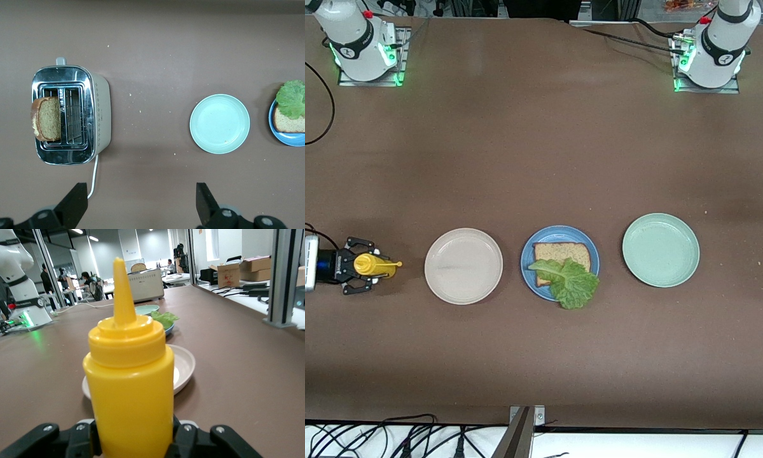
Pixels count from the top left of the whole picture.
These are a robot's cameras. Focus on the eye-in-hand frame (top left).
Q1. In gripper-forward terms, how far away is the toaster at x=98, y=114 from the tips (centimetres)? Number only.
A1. 31.6

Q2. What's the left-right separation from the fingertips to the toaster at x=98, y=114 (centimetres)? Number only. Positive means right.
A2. -13.5

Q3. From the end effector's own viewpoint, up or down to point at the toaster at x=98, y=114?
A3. up

